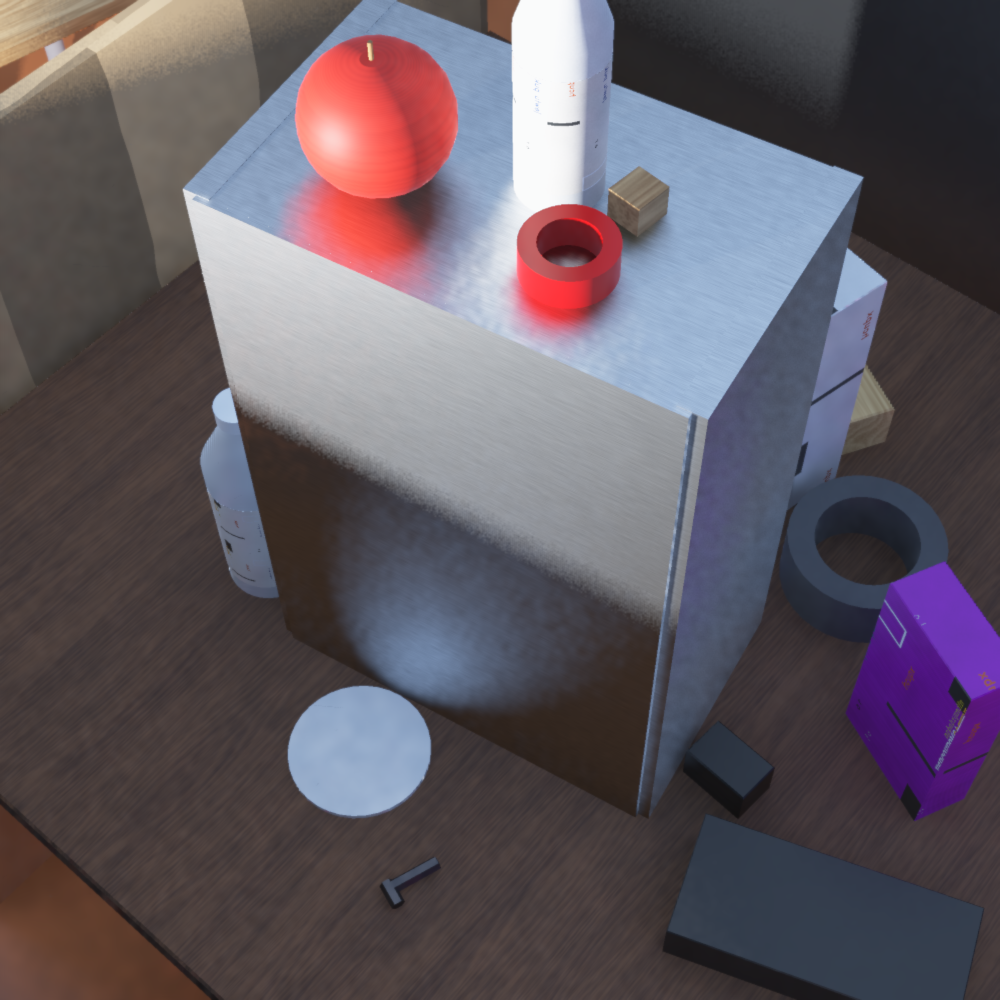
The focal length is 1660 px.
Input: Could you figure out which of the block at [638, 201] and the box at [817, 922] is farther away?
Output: The box
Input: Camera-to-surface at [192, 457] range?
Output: 1304 millimetres
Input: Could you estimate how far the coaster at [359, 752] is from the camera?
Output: 1154 millimetres
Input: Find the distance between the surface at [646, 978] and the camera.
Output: 1066 millimetres
